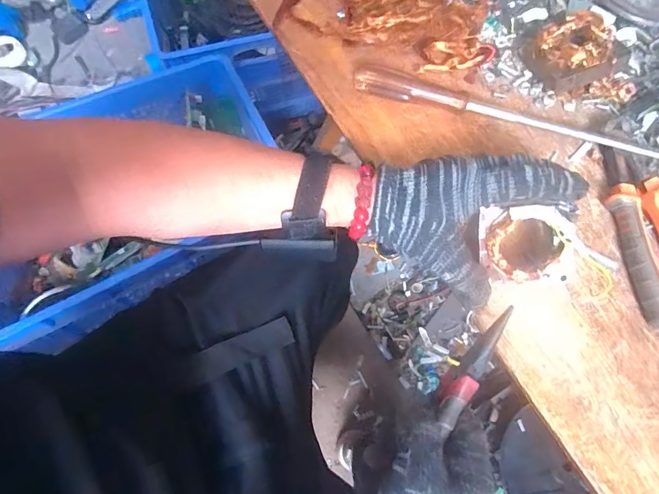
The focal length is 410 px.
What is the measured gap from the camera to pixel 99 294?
2.211ft

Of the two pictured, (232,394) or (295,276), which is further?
(295,276)

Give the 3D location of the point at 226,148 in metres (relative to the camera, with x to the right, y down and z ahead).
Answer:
(-0.076, -0.074, 0.312)

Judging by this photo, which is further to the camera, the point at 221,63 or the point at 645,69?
the point at 221,63

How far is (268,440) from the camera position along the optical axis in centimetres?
41.8

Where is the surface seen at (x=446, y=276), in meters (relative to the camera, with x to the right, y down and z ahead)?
(0.093, 0.023, 0.314)

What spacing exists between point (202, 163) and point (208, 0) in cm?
104.4

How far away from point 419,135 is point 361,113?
0.063 meters

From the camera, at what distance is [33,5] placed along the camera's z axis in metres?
1.333

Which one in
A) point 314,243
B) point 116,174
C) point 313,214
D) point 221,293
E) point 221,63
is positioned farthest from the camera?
point 221,63

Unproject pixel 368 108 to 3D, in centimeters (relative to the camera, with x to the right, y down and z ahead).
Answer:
(4.1, -14.3, 41.8)

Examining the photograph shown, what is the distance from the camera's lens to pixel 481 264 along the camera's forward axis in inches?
12.64

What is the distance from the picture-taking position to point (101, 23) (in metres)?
1.354

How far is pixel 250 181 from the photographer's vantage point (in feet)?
1.017

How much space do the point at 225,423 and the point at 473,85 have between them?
43.3 cm

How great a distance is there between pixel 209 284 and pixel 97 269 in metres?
0.465

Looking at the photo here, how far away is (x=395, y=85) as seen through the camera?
399 millimetres

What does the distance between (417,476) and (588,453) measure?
0.516 ft

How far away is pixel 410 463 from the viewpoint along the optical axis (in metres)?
0.252

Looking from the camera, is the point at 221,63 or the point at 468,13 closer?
the point at 468,13

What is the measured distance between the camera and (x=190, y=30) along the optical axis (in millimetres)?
1134

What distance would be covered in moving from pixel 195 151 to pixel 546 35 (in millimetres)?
355

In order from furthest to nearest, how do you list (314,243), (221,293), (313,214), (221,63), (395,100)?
(221,63)
(221,293)
(395,100)
(314,243)
(313,214)
